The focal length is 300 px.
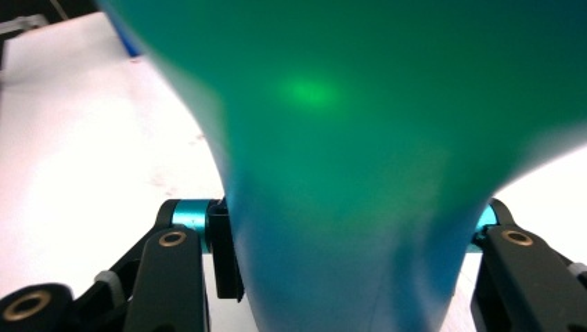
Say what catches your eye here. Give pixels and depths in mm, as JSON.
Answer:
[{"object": "bottle", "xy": [346, 172], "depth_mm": 53}]

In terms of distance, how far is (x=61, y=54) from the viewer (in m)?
0.40

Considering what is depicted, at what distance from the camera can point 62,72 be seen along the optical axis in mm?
367

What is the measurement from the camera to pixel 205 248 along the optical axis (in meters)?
0.09

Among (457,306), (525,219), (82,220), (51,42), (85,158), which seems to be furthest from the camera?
(51,42)

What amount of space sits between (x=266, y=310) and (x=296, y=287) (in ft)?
0.05

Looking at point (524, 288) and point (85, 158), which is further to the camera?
point (85, 158)

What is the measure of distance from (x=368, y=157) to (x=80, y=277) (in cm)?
20.3

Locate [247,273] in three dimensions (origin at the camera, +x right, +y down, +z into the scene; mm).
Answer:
(-12, 28, 77)

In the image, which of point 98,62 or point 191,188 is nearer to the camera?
point 191,188

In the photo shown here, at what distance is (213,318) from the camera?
0.16 m

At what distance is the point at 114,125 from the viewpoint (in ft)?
0.93

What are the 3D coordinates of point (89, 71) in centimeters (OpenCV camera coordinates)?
(-24.7, -11.5, 36.2)

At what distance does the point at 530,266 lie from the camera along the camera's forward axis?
0.06 meters

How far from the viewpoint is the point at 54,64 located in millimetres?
385

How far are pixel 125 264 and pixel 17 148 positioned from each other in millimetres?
294

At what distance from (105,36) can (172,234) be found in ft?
1.56

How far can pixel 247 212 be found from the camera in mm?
65
